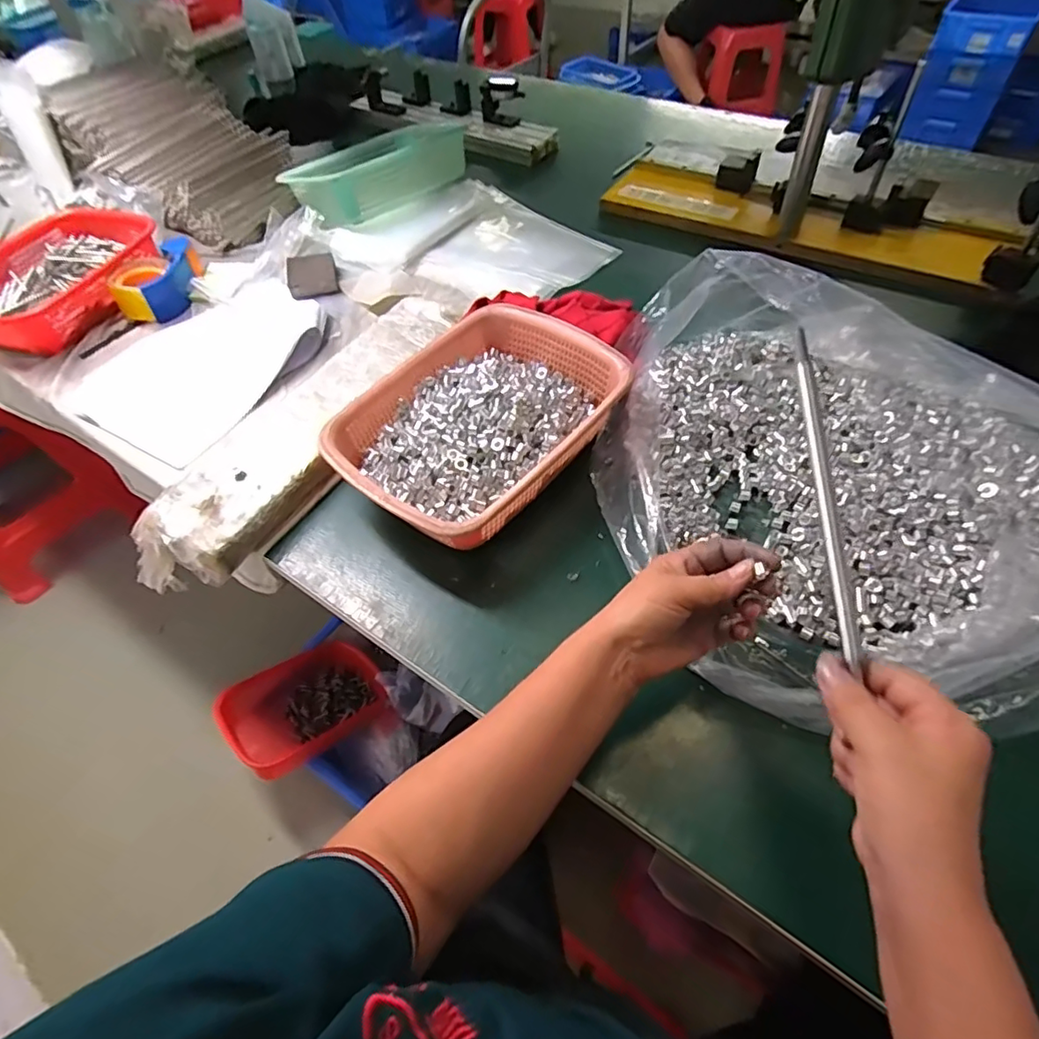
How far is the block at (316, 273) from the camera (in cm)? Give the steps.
Endpoints: (286, 276), (337, 276)
Actual span: about 7.6 cm
Span in pixels = 337 - 286 = 51 px
Focal length: about 570 px
Distance from the camera = focal length * actual span / span in pixels = 570 * 7.6 / 51 = 84.9 cm
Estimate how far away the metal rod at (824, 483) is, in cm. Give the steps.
Endpoints: (800, 328), (858, 676)
Actual span: about 22.1 cm
Span in pixels = sqrt((858 - 800)^2 + (676 - 328)^2) = 353 px
Distance from the camera = focal length * actual span / span in pixels = 570 * 22.1 / 353 = 35.7 cm
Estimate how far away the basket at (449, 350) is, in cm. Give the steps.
Endpoints: (569, 324), (383, 510)
Actual span: about 28.1 cm
Span in pixels = sqrt((569 - 383)^2 + (510 - 324)^2) = 263 px
Distance from the camera = focal length * actual span / span in pixels = 570 * 28.1 / 263 = 60.9 cm
